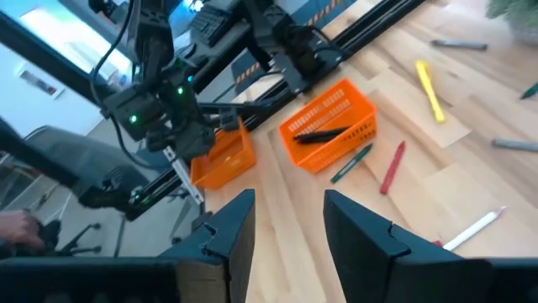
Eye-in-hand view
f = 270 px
the grey pen @ (x=503, y=143) side-to-side offset (metres; count right as positive): 0.27
end effector lateral offset to the red crayon @ (x=391, y=172) (metres; count right as positive): 0.17
the grey pen @ (x=503, y=143) distance from lens (metres): 0.32
